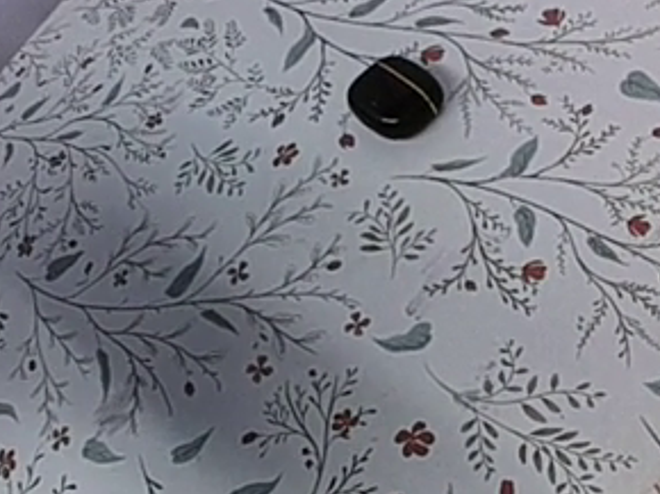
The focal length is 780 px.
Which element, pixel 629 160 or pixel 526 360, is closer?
pixel 526 360

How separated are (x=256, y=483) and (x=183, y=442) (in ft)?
0.166

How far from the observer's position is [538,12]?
0.432 meters

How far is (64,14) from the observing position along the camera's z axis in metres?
0.694

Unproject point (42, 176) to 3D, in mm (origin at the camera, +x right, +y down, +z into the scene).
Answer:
(-218, -55, 560)

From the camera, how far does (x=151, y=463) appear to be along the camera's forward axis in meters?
0.379

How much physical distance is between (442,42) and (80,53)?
0.339 meters

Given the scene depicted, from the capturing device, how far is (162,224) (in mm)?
469

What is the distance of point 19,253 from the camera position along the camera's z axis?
1.712 feet

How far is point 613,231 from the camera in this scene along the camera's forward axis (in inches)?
13.34

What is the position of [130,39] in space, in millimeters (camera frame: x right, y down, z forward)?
(-163, -170, 608)

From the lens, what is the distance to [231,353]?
39.5cm

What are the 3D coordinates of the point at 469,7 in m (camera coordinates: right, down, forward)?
(0.085, -0.148, 0.458)

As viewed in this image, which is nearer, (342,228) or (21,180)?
(342,228)

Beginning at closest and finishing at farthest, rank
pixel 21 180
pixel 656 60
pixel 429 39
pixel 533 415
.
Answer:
pixel 533 415 < pixel 656 60 < pixel 429 39 < pixel 21 180

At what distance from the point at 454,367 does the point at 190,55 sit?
33.4cm

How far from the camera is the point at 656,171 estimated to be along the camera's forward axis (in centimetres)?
34.6

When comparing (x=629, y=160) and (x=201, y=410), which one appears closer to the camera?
(x=629, y=160)

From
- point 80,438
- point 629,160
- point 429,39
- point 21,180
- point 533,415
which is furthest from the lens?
point 21,180

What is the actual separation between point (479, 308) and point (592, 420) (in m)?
0.076

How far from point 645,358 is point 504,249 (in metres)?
0.087

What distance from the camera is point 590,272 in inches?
13.13

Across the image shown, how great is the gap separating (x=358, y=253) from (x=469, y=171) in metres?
0.071
